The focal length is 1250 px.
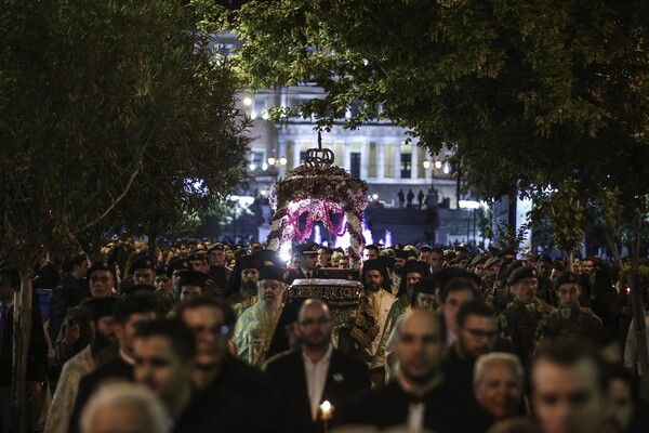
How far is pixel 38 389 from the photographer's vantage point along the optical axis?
39.3ft

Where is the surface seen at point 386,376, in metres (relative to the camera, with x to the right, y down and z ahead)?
(0.56, 1.43, 11.21)

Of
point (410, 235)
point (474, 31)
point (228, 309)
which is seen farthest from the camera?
point (410, 235)

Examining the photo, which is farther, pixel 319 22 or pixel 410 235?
pixel 410 235

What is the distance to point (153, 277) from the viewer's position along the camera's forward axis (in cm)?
1366

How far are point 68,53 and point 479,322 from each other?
5915mm

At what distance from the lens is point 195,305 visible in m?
6.47

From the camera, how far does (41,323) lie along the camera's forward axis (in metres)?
12.1

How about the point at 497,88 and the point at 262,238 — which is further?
the point at 262,238

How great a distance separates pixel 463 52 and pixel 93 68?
21.4 ft

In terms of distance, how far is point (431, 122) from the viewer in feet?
66.9

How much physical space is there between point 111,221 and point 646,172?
7692mm

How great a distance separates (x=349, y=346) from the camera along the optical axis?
1355 centimetres

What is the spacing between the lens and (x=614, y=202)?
1169 centimetres

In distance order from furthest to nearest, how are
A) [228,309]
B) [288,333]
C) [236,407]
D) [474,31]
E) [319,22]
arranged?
1. [319,22]
2. [474,31]
3. [288,333]
4. [228,309]
5. [236,407]

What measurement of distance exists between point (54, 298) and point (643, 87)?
8802 mm

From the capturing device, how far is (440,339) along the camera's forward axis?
6.15 m

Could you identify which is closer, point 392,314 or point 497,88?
point 392,314

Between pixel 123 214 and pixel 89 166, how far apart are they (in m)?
5.96

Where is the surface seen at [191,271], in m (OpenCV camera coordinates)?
(-1.23, 0.51, 11.66)

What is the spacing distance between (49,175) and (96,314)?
3029 mm

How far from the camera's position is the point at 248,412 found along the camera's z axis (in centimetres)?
574

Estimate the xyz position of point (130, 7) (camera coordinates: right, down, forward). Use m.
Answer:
(-2.01, -2.16, 12.94)
